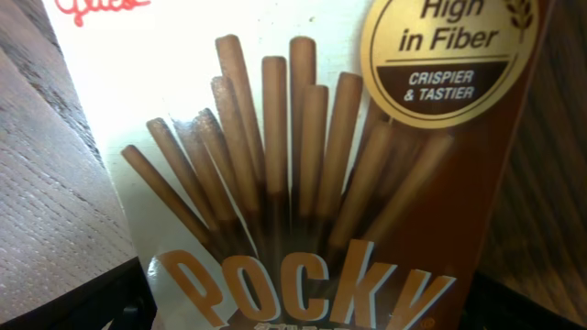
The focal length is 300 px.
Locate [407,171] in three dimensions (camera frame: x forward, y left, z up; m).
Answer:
(0.053, -0.020, -0.001)

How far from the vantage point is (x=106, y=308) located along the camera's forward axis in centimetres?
7.1

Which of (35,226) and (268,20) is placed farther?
(35,226)

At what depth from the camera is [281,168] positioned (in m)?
0.054

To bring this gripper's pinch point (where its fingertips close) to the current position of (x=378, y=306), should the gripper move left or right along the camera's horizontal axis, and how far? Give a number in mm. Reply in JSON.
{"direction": "right", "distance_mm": 20}

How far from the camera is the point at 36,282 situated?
0.357ft

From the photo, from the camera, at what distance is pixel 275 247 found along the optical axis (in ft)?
0.205

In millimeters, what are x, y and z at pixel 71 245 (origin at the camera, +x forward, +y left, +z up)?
(100, 76, -27)

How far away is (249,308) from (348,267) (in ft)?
0.089

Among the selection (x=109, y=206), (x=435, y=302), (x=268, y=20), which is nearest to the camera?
(x=268, y=20)

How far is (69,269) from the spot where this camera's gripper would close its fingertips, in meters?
0.080

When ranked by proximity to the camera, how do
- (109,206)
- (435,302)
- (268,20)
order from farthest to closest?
1. (109,206)
2. (435,302)
3. (268,20)

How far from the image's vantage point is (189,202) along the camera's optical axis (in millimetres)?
59

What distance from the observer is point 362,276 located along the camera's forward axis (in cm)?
6.4

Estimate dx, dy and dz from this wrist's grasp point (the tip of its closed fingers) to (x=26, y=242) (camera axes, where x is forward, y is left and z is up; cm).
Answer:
(0.5, 9.0, 0.7)

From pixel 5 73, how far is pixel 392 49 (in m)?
0.093

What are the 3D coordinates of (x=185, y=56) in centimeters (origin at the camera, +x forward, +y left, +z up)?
(4.7, 1.7, 1.7)

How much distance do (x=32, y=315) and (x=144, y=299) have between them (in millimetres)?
31

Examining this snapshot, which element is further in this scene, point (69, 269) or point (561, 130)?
point (69, 269)

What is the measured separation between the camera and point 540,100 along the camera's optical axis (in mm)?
70

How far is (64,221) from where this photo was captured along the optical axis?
3.74 inches

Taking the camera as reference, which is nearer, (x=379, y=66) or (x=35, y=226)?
(x=379, y=66)

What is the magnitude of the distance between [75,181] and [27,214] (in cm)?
2.4

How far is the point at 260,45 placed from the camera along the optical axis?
45mm

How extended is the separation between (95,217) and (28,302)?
5.8 centimetres

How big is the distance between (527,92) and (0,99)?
0.435 feet
